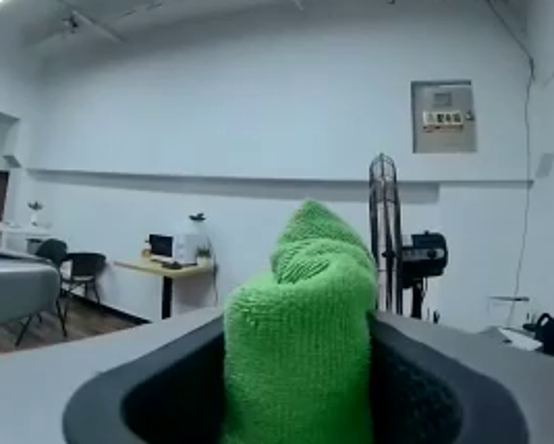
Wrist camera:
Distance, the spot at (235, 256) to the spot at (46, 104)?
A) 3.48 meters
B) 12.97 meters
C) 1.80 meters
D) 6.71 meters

A

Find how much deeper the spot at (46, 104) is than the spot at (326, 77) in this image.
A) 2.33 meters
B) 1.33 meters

B

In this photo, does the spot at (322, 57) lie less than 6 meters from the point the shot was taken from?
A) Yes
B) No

A

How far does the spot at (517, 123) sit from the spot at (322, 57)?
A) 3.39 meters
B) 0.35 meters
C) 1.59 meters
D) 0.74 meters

C

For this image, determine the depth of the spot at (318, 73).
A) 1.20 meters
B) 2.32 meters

B

